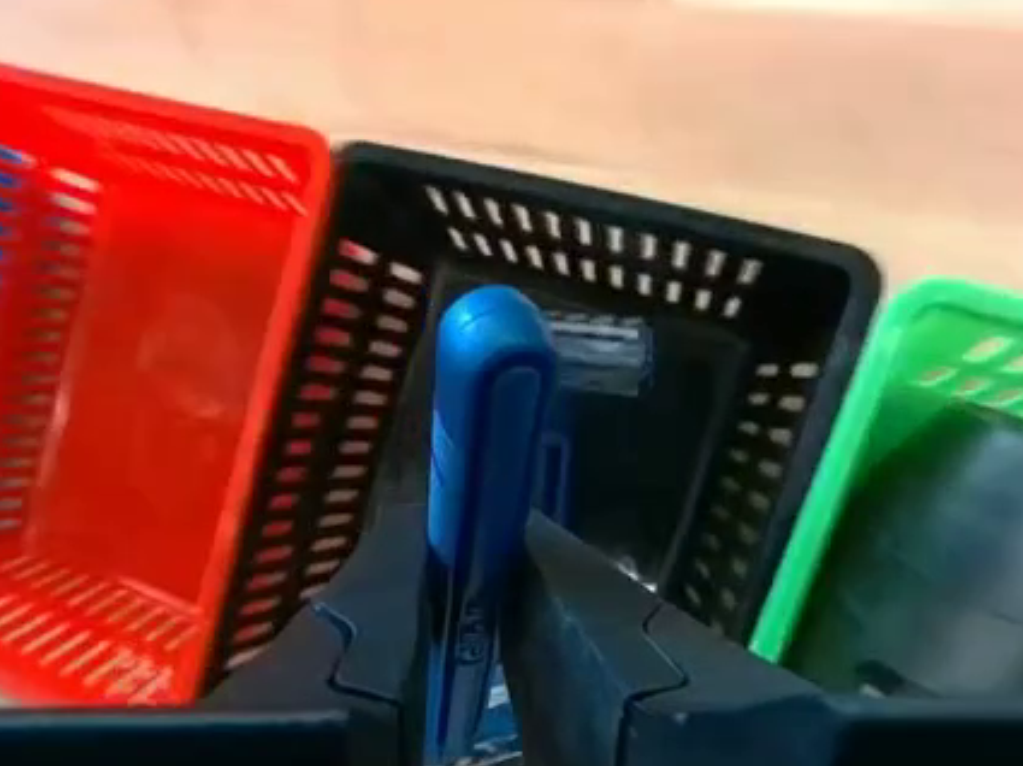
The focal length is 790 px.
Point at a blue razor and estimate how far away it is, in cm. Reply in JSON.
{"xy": [494, 360], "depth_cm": 6.9}
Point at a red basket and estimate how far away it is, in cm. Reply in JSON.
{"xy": [87, 367], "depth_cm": 25.3}
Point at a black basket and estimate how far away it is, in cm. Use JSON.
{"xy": [747, 297], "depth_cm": 16.8}
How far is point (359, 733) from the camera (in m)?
0.037
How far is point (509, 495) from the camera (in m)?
0.080
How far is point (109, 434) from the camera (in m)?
0.251
